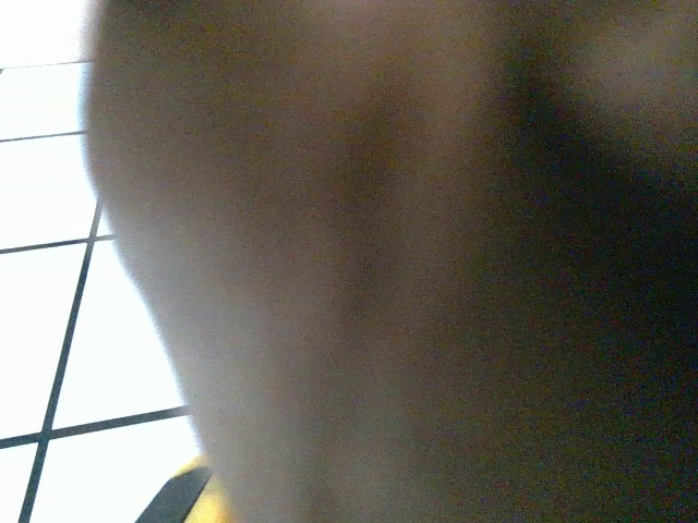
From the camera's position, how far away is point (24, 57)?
0.351 metres

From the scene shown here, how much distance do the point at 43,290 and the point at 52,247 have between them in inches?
1.07

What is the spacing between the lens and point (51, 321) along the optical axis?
0.191 m

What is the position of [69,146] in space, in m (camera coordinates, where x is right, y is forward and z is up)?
(-0.176, 0.270, 0.074)

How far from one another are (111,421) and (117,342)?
35mm

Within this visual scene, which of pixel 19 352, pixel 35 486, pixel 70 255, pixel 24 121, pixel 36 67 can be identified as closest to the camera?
pixel 35 486

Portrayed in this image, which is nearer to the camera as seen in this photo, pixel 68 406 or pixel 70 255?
pixel 68 406

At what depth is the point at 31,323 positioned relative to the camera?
7.51 inches

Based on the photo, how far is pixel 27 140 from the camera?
27.6 cm

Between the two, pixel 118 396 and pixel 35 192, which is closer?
pixel 118 396

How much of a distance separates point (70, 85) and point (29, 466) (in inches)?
10.92

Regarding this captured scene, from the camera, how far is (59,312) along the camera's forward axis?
0.638 ft

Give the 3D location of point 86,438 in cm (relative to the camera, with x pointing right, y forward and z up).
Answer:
(-9.7, 16.0, -6.5)

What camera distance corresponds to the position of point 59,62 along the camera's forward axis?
34.0cm

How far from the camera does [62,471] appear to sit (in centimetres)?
15.3

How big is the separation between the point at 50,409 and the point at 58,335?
3.5 cm

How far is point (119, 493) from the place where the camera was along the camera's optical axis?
0.486 ft

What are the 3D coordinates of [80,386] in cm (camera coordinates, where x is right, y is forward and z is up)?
(-10.8, 17.3, -4.9)

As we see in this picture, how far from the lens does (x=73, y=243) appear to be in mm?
220

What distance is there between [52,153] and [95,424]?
0.188 metres

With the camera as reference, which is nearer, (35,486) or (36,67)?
(35,486)

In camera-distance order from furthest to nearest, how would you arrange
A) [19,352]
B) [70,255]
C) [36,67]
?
1. [36,67]
2. [70,255]
3. [19,352]

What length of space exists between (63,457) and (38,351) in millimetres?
51
